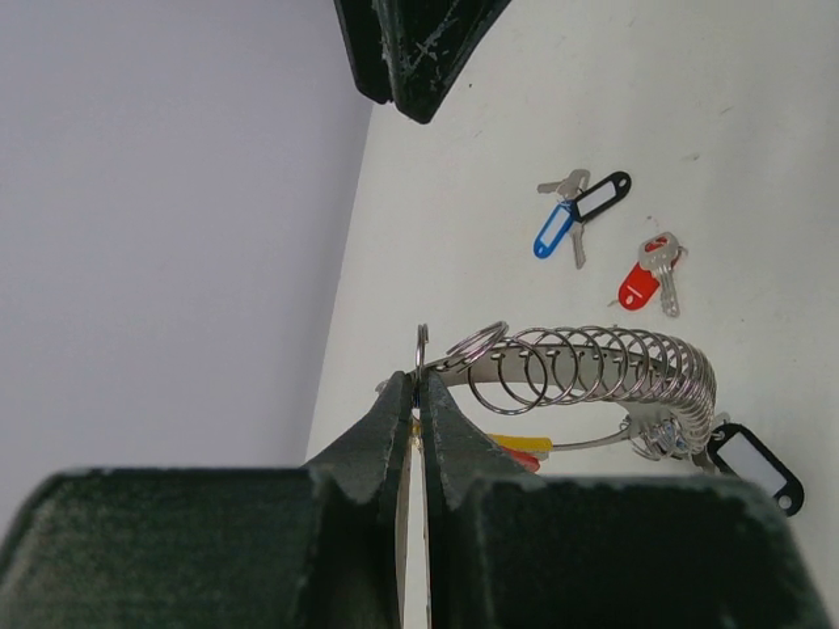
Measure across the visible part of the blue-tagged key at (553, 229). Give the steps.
Physical size: about 4.8 cm
Edge pixels: (536, 256), (572, 203)
Apparent size = sqrt((572 - 536)^2 + (256 - 203)^2) = 64 px
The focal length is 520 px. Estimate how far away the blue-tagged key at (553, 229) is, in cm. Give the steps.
Distance from the camera = focal length * physical size / apparent size = 520 * 4.8 / 64 = 39.0 cm
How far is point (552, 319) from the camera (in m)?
0.378
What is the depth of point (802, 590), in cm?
3.0
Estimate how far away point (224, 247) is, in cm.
67.4
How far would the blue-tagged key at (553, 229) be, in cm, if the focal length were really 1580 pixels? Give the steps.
Distance from the camera = focal length * physical size / apparent size = 1580 * 4.8 / 64 = 118.5 cm
